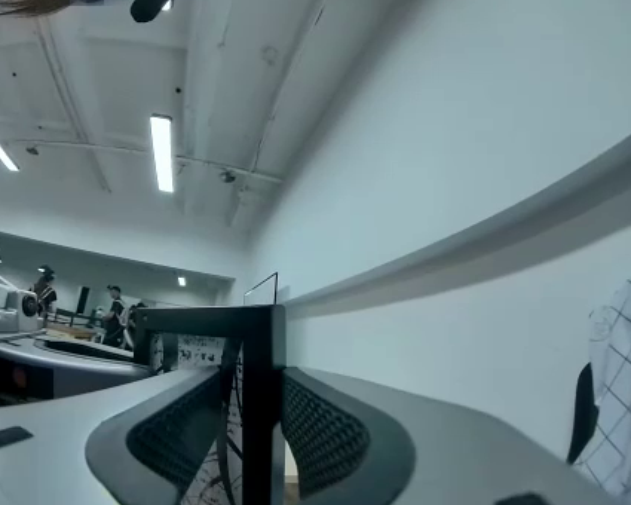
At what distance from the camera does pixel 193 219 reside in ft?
11.47

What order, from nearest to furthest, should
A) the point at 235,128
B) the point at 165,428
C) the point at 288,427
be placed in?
the point at 165,428, the point at 288,427, the point at 235,128

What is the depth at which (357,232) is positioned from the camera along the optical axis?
1.24 metres

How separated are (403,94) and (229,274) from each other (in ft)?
11.50

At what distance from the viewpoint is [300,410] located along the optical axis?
8.5 cm

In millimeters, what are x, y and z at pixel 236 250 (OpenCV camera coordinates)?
(-1395, -42, 3812)

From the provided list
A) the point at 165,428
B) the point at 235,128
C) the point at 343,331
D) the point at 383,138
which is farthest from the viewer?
the point at 235,128

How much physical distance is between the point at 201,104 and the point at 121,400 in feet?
7.93

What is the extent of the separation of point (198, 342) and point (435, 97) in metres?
1.12

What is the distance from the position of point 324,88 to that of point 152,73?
5.040ft

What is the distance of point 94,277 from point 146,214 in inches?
63.20

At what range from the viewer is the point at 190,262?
10.982 ft

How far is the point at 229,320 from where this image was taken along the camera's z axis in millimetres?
99

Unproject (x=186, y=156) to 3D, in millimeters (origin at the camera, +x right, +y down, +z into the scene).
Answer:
(-1480, -1182, 2239)

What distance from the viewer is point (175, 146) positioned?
2.12 metres

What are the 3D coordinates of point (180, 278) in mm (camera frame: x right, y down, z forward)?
(-2503, 495, 3638)

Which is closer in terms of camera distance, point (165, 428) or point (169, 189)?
point (165, 428)

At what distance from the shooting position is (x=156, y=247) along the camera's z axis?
306.8 cm

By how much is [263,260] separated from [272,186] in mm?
992

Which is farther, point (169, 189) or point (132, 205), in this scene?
point (132, 205)

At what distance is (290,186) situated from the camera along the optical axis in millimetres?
2350

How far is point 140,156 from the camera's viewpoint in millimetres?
2132

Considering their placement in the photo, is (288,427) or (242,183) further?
(242,183)
